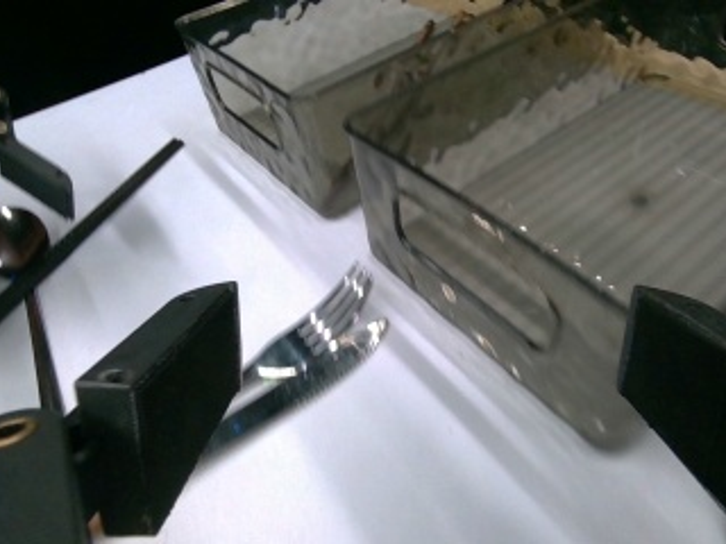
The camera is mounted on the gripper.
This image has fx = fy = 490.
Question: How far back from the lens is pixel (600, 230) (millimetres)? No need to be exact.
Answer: Around 248 mm.

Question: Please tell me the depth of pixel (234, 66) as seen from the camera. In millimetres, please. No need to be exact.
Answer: 264 mm from the camera.

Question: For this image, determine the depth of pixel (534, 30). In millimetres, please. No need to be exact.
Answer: It's about 246 mm away.

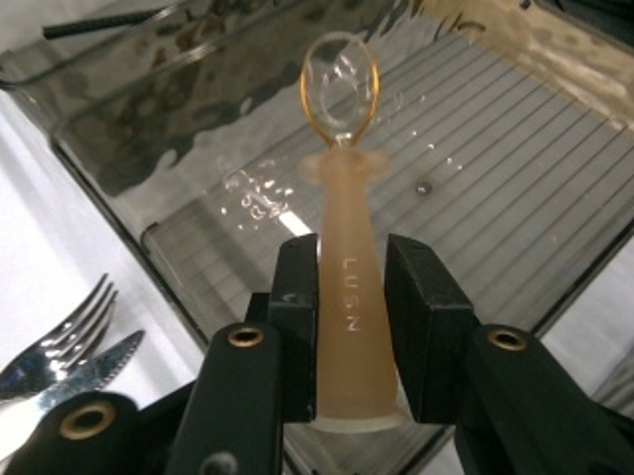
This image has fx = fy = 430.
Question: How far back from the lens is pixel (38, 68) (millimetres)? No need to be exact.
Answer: Around 268 mm.

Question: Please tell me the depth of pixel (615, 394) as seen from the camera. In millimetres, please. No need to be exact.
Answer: 161 mm from the camera.

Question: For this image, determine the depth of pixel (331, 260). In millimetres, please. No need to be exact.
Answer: It's about 96 mm away.

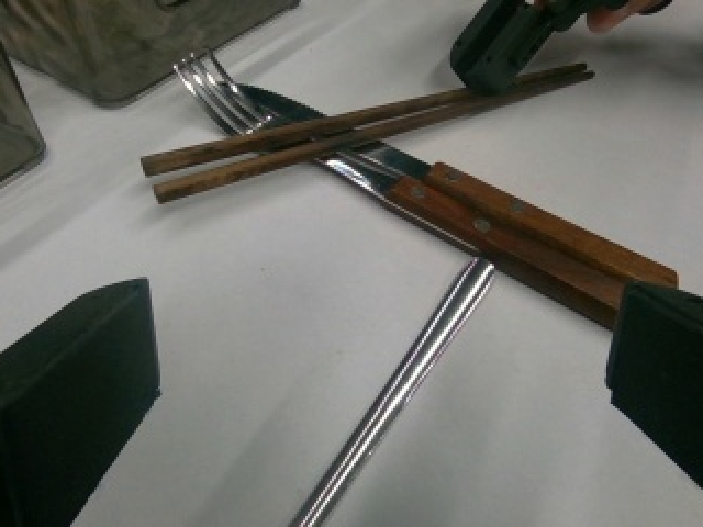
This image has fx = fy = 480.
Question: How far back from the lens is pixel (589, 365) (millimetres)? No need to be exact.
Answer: Around 155 mm.

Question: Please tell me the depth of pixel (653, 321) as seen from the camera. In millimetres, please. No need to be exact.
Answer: 76 mm from the camera.

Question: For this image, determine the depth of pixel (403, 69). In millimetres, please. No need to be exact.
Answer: It's about 255 mm away.

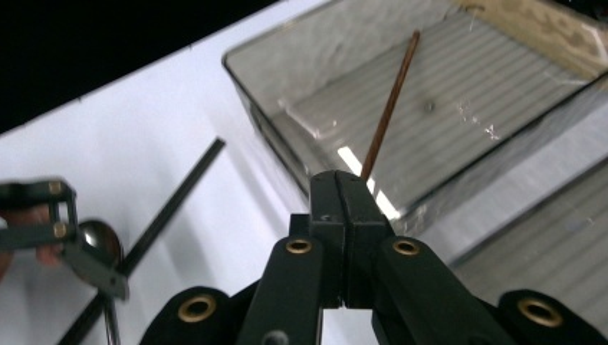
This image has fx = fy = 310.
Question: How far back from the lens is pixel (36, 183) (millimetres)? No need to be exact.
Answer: Around 151 mm.

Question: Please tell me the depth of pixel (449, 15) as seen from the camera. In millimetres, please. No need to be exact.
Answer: 303 mm from the camera.

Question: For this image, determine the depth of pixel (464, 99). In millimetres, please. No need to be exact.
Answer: It's about 252 mm away.

